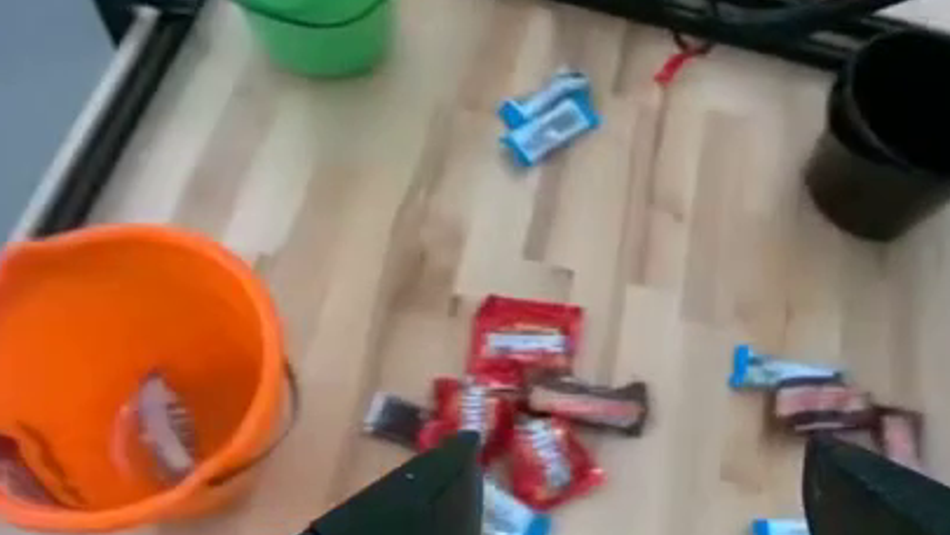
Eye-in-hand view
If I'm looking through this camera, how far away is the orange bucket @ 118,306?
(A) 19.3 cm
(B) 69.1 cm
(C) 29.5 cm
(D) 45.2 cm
(D) 45.2 cm
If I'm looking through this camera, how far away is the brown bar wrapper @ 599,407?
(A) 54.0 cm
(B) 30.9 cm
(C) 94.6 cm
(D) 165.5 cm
(A) 54.0 cm
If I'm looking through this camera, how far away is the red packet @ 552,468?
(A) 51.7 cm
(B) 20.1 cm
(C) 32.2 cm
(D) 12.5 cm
(A) 51.7 cm
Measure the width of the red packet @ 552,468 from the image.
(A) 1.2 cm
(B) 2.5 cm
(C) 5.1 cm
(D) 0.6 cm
(C) 5.1 cm
